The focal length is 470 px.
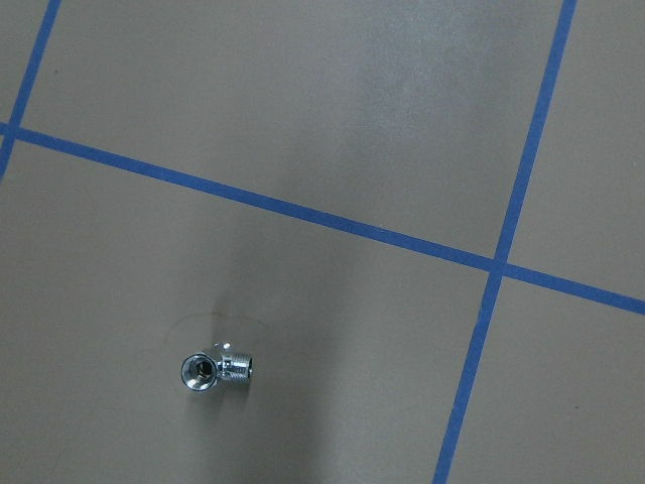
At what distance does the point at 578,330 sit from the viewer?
351 mm

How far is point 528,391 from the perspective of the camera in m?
0.35

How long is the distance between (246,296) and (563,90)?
0.29m

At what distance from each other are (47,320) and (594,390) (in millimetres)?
424

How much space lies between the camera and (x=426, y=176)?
0.36m

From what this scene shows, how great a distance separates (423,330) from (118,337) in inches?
9.35

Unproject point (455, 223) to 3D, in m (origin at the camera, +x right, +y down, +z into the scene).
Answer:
(0.103, -0.014, 0.359)

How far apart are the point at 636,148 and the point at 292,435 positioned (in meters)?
0.34

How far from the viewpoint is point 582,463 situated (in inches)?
13.59

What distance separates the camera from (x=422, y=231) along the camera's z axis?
0.36 m

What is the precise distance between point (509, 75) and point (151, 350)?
35.2cm

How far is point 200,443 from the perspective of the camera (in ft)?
1.18

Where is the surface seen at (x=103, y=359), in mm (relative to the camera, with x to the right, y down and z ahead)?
(-171, 92, 365)

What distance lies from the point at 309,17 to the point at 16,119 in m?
0.25

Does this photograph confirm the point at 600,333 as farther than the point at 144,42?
No

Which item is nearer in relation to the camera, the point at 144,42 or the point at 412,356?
the point at 412,356

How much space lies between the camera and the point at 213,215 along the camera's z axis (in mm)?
368

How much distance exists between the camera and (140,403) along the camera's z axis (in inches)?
14.27

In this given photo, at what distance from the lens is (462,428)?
0.35m

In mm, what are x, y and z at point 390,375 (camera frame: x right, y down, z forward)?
(53, 102, 355)
